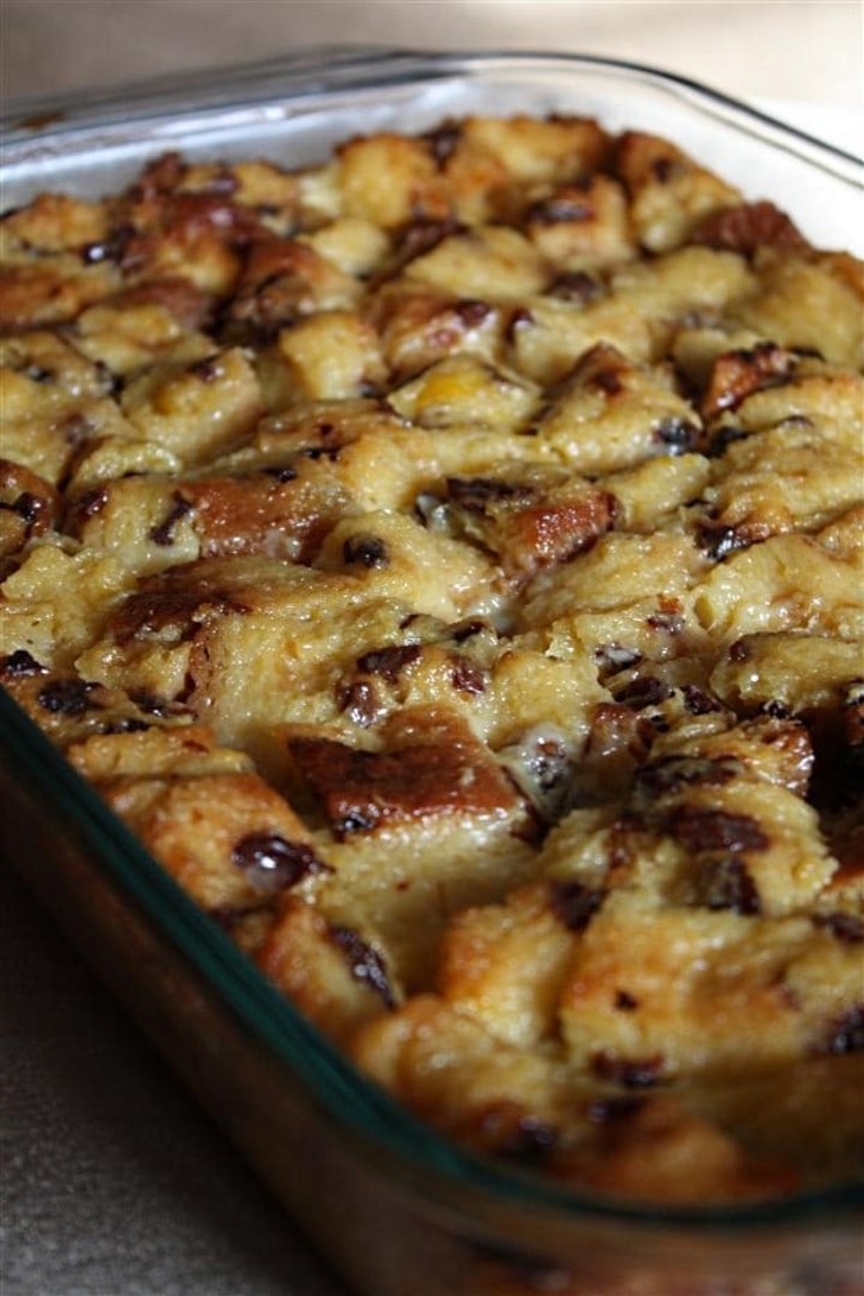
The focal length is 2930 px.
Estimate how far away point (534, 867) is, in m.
0.41
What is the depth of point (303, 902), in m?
0.40
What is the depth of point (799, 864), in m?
0.40
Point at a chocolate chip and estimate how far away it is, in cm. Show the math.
Pixel: (715, 831)
Opposite edges: (668, 822), (768, 839)
Apparent span = sqrt((768 - 668)**2 + (839 - 822)**2) = 101 px
True span ~ 1.4 cm
Distance from the camera = focal length * true span / apparent span = 2930 * 1.4 / 101 = 40.6 cm
